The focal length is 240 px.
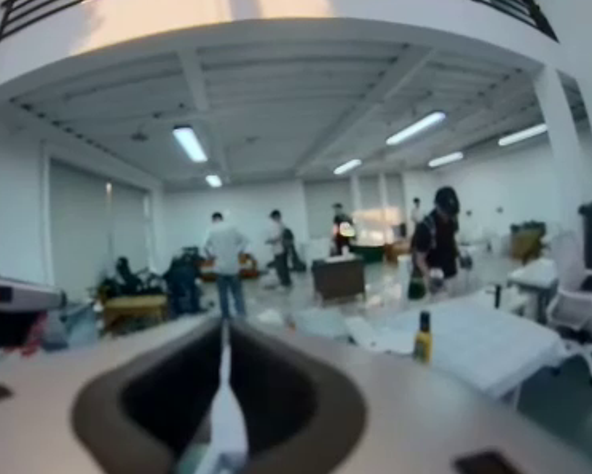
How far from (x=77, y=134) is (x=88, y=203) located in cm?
116.4

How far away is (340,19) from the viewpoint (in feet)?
3.663

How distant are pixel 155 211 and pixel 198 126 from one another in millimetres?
2528

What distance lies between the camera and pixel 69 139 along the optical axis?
1992 mm

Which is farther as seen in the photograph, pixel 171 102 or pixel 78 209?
pixel 78 209

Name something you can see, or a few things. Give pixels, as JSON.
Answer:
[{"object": "table", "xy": [490, 343]}]

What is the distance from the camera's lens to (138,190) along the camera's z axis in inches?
176.93

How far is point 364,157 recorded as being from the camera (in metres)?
5.237

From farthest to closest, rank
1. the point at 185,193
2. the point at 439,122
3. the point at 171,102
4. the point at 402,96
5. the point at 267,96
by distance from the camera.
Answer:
the point at 185,193 > the point at 439,122 > the point at 402,96 > the point at 267,96 > the point at 171,102

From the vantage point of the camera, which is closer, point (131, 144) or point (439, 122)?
point (131, 144)

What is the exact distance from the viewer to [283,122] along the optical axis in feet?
10.569

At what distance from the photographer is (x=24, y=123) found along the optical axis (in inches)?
48.44

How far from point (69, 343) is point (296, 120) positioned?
12.611 feet

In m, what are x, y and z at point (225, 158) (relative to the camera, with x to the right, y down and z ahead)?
(-1.293, -1.487, 4.244)

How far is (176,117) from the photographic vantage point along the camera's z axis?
2.286m

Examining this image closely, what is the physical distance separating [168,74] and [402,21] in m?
1.878

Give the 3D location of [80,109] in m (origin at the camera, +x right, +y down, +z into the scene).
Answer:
(-2.195, -1.319, 1.606)

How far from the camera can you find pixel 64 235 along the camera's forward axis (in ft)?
7.352
